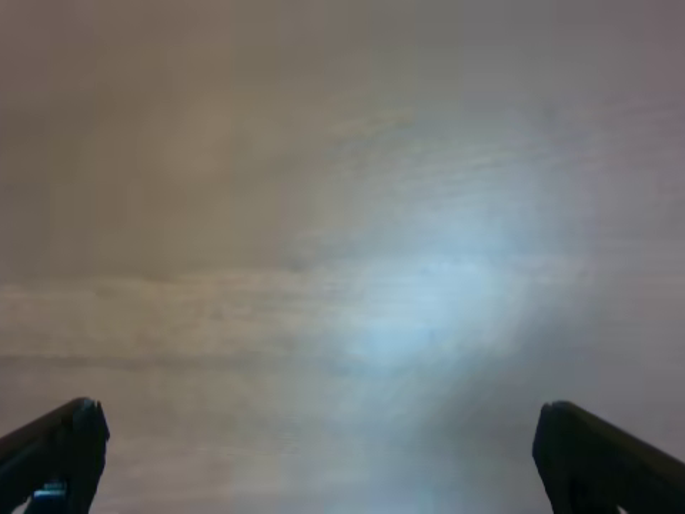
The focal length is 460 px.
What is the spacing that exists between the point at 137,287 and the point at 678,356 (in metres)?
0.434

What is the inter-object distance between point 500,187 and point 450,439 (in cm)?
19.3

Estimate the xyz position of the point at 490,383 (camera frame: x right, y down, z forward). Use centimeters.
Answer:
(10.7, 9.2, 34.4)

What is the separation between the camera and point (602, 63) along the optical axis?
35.6 cm

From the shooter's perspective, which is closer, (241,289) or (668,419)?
(668,419)

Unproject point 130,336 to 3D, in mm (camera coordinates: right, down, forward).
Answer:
(-199, 74, 423)

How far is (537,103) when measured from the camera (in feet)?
1.195

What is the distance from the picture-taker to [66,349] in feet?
1.439

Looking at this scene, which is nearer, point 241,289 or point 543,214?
point 543,214

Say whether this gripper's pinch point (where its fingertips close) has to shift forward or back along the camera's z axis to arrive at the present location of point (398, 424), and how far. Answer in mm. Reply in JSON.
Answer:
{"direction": "forward", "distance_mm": 261}

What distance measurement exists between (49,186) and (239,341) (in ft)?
0.909

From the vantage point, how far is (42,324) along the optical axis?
44.9 cm

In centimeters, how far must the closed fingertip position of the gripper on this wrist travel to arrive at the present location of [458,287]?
28.0

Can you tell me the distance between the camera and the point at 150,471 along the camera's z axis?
39.9 cm

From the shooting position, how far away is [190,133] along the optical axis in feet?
1.438

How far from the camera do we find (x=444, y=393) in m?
0.351

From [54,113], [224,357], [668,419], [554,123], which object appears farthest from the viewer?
[54,113]

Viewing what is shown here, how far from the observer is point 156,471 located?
0.398m

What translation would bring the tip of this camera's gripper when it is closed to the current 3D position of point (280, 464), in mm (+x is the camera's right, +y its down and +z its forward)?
(-46, 134, 278)

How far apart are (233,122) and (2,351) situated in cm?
33.6

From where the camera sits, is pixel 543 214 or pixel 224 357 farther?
pixel 224 357

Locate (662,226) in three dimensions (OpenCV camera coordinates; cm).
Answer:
(22.3, -2.1, 33.2)

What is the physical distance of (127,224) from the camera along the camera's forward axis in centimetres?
44.1

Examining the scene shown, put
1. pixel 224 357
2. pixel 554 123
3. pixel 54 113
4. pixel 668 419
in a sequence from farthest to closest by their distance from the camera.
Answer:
pixel 54 113, pixel 224 357, pixel 554 123, pixel 668 419

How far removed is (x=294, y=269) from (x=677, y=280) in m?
0.278

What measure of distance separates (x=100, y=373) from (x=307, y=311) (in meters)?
0.214

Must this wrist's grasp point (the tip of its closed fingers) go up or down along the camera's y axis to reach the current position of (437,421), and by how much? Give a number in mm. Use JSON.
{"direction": "down", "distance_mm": 88}
